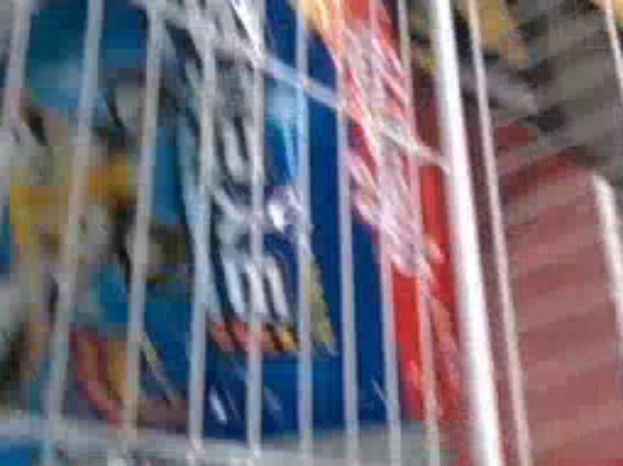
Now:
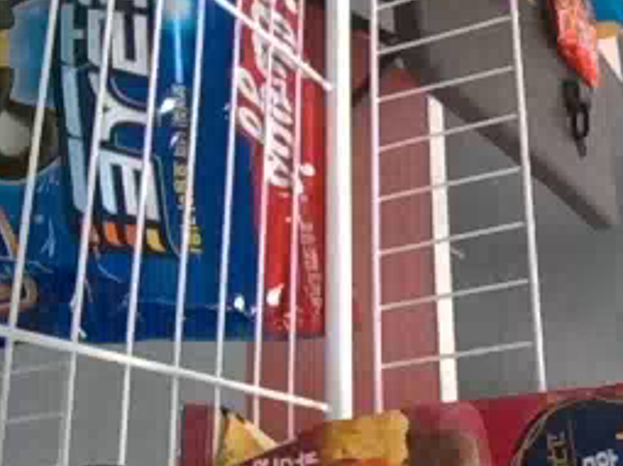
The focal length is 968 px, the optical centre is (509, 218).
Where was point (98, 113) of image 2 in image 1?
[220, 221]
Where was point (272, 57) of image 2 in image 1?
[383, 144]
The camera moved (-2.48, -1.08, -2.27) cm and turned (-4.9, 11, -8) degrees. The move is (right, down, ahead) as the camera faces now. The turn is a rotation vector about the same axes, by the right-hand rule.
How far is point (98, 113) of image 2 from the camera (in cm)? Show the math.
Match in image 1: (220, 221)
Lens distortion: small
Corrected for the turn = (220, 221) rotated by (4.9, -11, 8) degrees = (9, 77)
Parallax in x = 9 - 98 = -89 px
Pixels from centre = 9 - 509 = -500 px
Depth = (focal length · move right - pixels from centre · move ahead) / parallax = (968 · (-2.48) - (-500) · (-2.27)) / (-89) = (-2400.64 - 1135) / (-89) = -3535.64 / (-89) = 39.7 cm
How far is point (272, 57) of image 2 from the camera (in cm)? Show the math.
Match in image 1: (383, 144)
Lens distortion: small
Corrected for the turn = (383, 144) rotated by (4.9, -11, 8) degrees = (203, 24)
Parallax in x = 203 - 272 = -69 px
Pixels from centre = 203 - 509 = -306 px
Depth = (focal length · move right - pixels from centre · move ahead) / parallax = (968 · (-2.48) - (-306) · (-2.27)) / (-69) = (-2400.64 - 694.62) / (-69) = -3095.26 / (-69) = 44.9 cm
